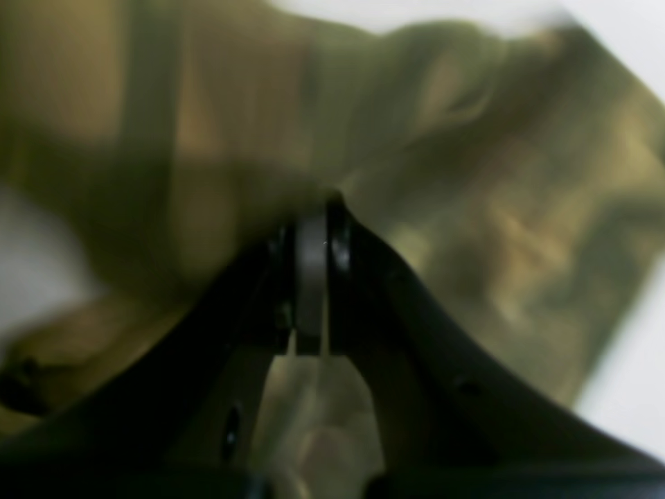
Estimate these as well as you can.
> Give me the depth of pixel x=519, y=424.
Approx. 51 mm
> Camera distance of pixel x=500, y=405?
Approx. 53 mm
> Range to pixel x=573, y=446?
Approx. 48 mm
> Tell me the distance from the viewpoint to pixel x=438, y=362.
Approx. 61 mm
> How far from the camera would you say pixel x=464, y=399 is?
Approx. 54 mm
